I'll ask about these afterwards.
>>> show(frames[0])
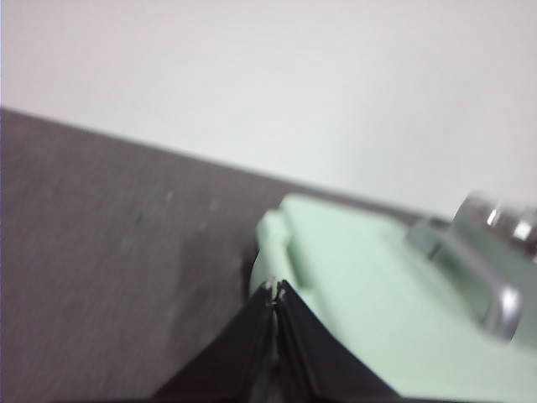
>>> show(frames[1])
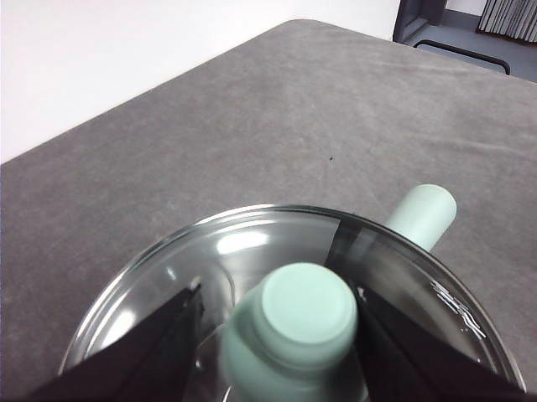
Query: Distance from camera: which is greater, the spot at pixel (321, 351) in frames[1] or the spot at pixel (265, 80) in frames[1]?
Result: the spot at pixel (265, 80) in frames[1]
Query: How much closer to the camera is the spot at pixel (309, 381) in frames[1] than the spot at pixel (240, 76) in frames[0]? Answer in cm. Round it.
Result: 57 centimetres
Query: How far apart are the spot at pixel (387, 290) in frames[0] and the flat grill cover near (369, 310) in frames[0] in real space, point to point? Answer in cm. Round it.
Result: 4 centimetres
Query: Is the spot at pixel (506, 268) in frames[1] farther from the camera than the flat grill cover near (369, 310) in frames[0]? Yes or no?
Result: yes
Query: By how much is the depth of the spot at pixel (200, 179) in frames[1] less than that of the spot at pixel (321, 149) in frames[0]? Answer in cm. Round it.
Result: 34 centimetres
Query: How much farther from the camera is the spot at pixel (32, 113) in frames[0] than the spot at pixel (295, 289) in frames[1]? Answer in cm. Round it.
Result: 52 centimetres
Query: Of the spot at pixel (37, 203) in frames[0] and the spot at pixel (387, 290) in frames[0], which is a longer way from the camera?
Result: the spot at pixel (37, 203) in frames[0]
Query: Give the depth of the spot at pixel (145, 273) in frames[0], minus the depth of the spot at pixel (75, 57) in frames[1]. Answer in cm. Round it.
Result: -7 centimetres
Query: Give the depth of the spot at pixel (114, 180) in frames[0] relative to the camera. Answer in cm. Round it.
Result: 53 centimetres
